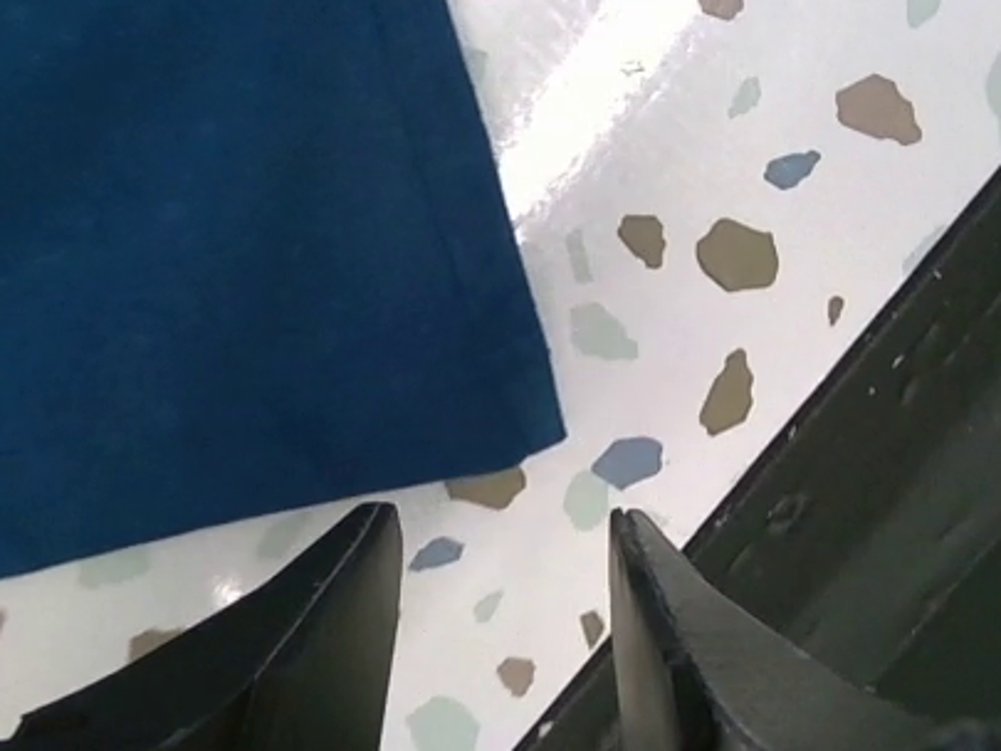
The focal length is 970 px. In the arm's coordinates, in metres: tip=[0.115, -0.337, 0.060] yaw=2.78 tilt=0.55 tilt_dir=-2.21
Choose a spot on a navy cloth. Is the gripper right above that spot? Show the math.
Navy cloth: pixel (134, 253)
Where the gripper would land: (468, 408)
Error right in the picture ≈ -0.060 m
Error up in the picture ≈ 0.034 m
Picture right, in the arm's axes = (cos(yaw), sin(yaw)) = (cos(2.78), sin(2.78)) = (-0.935, 0.354)
Picture up, in the arm's axes = (-sin(yaw), cos(yaw)) = (-0.354, -0.935)
Move = error right * picture right + error up * picture up = -0.060 * (-0.935, 0.354) + 0.034 * (-0.354, -0.935) = (0.044, -0.053) m
New position = tip + move = (0.115, -0.337) + (0.044, -0.053) = (0.159, -0.390) m
Distance to move = sqrt(0.044^2 + (-0.053)^2) = 0.069 m
Lined up (within 0.02 m)? 0.069 >= 0.02, so no
